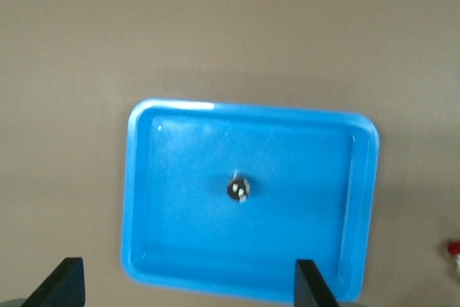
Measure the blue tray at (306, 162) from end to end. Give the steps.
Physical size ≈ 33.4 cm
Edges: (125, 193), (371, 212)
Apparent size = √((371 - 125)² + (212 - 193)²) = 247 px
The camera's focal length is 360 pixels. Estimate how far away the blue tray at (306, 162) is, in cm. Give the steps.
Distance from the camera = focal length · physical size / apparent size = 360 · 33.4 / 247 = 48.7 cm
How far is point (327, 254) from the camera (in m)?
0.503
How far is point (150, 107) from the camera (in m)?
0.487
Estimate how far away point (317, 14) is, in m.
0.479
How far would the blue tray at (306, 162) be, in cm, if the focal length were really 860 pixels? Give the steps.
Distance from the camera = focal length · physical size / apparent size = 860 · 33.4 / 247 = 116.3 cm
